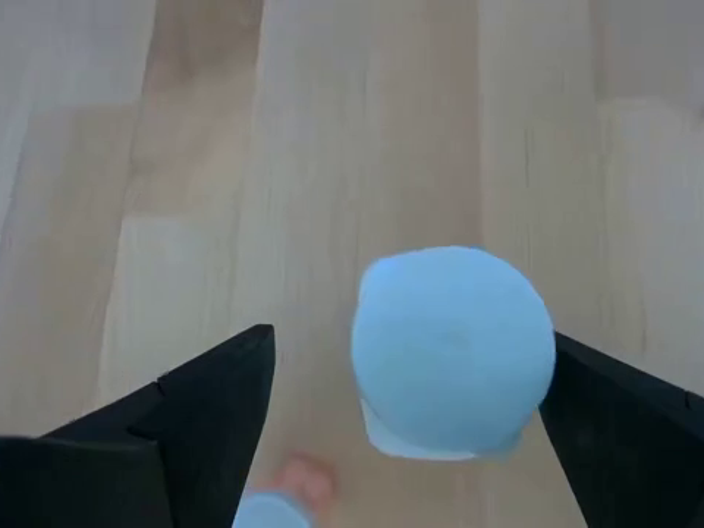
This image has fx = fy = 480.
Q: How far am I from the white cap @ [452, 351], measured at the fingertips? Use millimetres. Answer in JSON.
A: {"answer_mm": 24}
